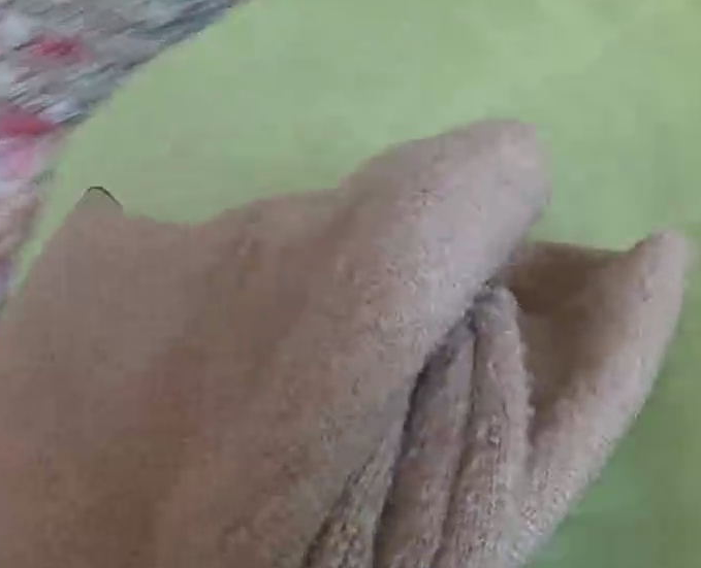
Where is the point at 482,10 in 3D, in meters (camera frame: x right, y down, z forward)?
(0.063, -0.129, 0.273)

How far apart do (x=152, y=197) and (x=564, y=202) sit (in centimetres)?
26.2

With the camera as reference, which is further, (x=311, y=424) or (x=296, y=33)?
(x=296, y=33)

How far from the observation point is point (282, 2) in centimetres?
38.2

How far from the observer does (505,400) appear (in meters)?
0.09

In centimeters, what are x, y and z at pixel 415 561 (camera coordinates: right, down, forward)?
(0.9, 3.6, 7.7)

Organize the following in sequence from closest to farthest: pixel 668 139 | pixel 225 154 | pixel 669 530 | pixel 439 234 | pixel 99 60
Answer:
pixel 439 234, pixel 669 530, pixel 668 139, pixel 225 154, pixel 99 60

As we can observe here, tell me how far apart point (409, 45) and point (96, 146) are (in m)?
0.29

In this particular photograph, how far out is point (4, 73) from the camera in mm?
534

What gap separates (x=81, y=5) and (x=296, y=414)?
1.621ft

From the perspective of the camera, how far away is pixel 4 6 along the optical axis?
462 mm

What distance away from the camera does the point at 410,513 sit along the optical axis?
0.267 ft

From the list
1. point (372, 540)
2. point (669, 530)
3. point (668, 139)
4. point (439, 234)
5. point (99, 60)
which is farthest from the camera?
point (99, 60)

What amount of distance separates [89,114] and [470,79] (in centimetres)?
43.4

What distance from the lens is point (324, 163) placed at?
297 millimetres

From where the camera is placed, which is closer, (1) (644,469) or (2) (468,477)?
(2) (468,477)

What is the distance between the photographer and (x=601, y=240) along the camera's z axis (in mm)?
189

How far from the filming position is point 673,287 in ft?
0.39

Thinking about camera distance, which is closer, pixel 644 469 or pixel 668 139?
pixel 644 469

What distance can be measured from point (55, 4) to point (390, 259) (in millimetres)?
495

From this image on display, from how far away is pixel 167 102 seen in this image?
427mm

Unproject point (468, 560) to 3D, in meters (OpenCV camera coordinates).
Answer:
(0.017, 0.036, 0.078)

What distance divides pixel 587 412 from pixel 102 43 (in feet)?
1.70
